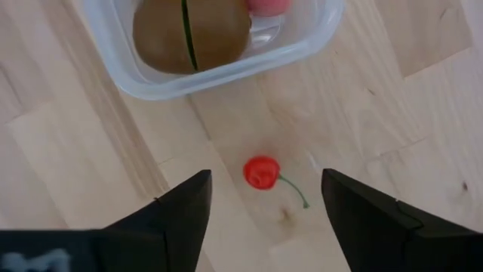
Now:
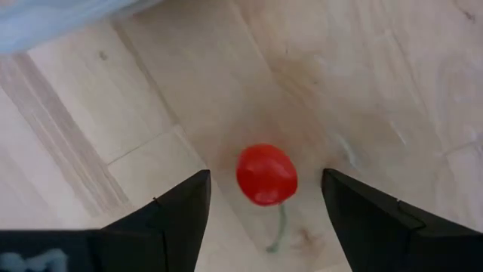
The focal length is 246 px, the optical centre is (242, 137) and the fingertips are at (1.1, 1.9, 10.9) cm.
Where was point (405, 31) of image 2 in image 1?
[342, 96]
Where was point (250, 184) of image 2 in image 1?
[253, 176]
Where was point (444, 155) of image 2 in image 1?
[364, 164]
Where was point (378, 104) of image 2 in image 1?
[329, 133]
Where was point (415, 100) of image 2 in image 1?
[348, 131]
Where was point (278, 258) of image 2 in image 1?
[266, 228]
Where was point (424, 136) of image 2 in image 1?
[353, 153]
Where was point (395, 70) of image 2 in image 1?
[337, 115]
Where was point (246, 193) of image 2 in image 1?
[249, 182]
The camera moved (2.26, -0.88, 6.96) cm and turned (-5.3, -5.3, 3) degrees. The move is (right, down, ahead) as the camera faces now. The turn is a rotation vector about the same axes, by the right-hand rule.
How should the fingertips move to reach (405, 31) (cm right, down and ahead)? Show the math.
Match in image 1: (342, 96)
Lens distortion: small
Without the rotation = (342, 96) rotated by (5.3, 5.3, -3) degrees = (369, 64)
Disparity in x = 369 - 405 = -36 px
Pixels from centre = 369 - 242 = 127 px
Depth = (focal length * move right - pixels from centre * move ahead) / disparity = (246 * 2.26 - 127 * 6.96) / (-36) = (555.96 - 883.92) / (-36) = -327.96 / (-36) = 9.1 cm
Right of the camera = (x - centre x) * depth / focal length = (405 - 242) * 9.1 / 246 = 6.0 cm
Down from the camera = (y - centre y) * depth / focal length = (31 - 137) * 9.1 / 246 = -3.9 cm
Offset = (right, down, depth) - fingertips = (6.0, -3.9, 9.1) - (1.1, 1.9, 10.9) = (4.9, -5.8, -1.8) cm
Is that point where the fingertips would close? no
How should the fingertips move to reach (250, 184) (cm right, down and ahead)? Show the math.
Match in image 1: (253, 176)
Lens distortion: small
Without the rotation = (253, 176) rotated by (5.3, 5.3, -3) degrees = (277, 152)
Disparity in y = 152 - 184 = -32 px
Pixels from centre = 152 - 137 = 15 px
Depth = (focal length * move down - pixels from centre * move ahead) / disparity = (246 * (-0.88) - 15 * 6.96) / (-32) = (-216.48 - 104.4) / (-32) = -320.88 / (-32) = 10.0 cm
Right of the camera = (x - centre x) * depth / focal length = (250 - 242) * 10.0 / 246 = 0.3 cm
Down from the camera = (y - centre y) * depth / focal length = (184 - 137) * 10.0 / 246 = 1.9 cm
Offset = (right, down, depth) - fingertips = (0.3, 1.9, 10.0) - (1.1, 1.9, 10.9) = (-0.8, 0.0, -0.9) cm
Is that point where the fingertips would close? yes
